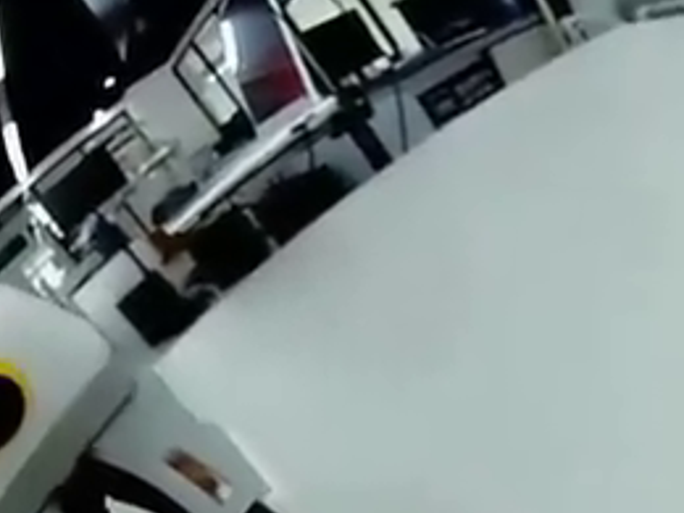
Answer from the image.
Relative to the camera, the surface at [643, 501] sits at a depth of 14 cm.
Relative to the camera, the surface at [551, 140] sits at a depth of 51 cm.
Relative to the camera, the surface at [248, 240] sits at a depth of 370 cm.
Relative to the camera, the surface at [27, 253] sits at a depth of 491 cm.
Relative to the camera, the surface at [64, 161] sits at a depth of 505 cm.
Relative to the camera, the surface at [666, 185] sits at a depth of 32 cm.
